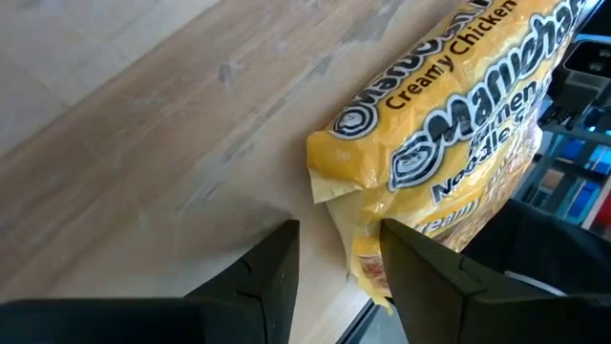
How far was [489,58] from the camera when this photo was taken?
99mm

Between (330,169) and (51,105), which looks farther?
(330,169)

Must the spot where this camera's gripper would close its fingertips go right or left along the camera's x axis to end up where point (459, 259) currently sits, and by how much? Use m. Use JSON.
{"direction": "right", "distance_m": 0.026}

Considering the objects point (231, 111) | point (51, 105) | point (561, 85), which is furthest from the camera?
point (561, 85)

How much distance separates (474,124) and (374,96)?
39mm

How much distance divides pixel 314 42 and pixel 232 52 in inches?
0.86

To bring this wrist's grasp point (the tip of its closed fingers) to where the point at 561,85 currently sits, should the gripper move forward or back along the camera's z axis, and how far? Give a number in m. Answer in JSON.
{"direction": "forward", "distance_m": 0.138}

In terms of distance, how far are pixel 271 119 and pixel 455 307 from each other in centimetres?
5.9

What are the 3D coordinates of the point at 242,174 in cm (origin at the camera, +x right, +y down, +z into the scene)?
(-1.7, 0.0, 8.1)

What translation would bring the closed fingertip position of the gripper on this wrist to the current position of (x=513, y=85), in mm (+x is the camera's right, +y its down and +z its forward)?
(64, -51, 1)

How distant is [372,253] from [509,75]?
7.8 cm

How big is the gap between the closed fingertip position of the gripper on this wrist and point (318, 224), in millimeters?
7

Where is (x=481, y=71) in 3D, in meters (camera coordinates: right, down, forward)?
(0.056, -0.033, 0.098)

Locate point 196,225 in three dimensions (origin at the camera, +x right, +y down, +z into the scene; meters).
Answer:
(-0.029, 0.013, 0.080)

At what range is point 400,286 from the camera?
0.288ft

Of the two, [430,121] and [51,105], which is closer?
[51,105]

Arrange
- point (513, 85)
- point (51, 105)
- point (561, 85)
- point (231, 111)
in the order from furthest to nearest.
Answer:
1. point (561, 85)
2. point (513, 85)
3. point (231, 111)
4. point (51, 105)

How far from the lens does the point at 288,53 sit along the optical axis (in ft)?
0.245

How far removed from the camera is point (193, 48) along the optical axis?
0.207 feet

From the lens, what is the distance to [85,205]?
0.060 metres

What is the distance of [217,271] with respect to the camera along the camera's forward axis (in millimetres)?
93

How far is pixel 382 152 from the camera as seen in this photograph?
85mm

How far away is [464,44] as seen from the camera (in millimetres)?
99

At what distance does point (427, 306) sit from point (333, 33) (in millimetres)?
72

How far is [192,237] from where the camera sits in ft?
0.265

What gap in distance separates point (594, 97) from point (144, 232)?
0.319 meters
